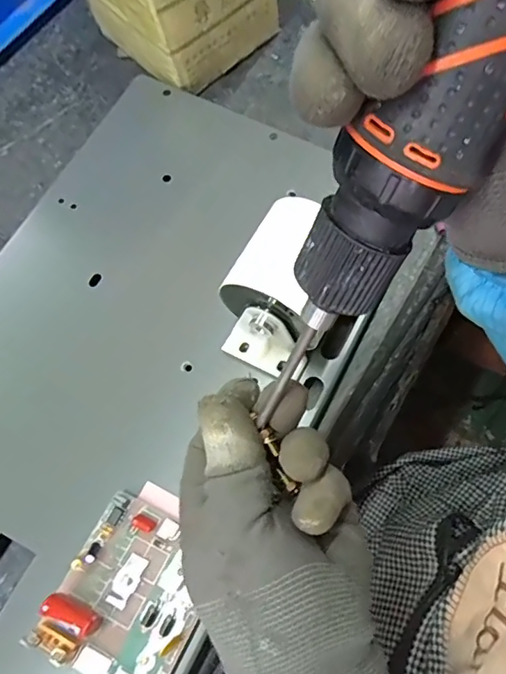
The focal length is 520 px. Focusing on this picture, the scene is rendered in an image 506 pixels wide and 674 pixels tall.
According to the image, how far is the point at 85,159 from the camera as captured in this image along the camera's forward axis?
0.40 meters

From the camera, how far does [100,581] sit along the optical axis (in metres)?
0.28

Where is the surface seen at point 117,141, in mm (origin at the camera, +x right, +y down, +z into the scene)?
(-96, -143, 399)

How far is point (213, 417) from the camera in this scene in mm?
221

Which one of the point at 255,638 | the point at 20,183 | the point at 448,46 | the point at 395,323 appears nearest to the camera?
the point at 448,46

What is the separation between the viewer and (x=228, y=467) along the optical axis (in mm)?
216

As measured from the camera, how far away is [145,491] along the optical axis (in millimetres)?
300

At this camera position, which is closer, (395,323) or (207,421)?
(207,421)

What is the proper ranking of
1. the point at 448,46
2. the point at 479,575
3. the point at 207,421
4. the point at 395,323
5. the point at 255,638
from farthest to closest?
the point at 395,323 → the point at 479,575 → the point at 207,421 → the point at 255,638 → the point at 448,46

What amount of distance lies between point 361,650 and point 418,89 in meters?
0.20

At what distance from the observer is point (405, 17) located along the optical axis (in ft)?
0.35

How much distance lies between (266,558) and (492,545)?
5.27 inches

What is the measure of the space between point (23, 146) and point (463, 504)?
435mm

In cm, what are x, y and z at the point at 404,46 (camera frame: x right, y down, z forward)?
(3.2, -6.1, 10.6)

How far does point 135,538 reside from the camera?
0.29m

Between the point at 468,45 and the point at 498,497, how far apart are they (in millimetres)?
344

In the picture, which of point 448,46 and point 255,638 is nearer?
point 448,46

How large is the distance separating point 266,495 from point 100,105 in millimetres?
350

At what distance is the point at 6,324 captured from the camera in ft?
1.20

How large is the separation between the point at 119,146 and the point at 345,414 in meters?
0.25

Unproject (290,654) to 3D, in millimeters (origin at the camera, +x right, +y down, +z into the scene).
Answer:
(15, 120, 190)

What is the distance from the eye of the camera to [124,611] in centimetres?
27.3
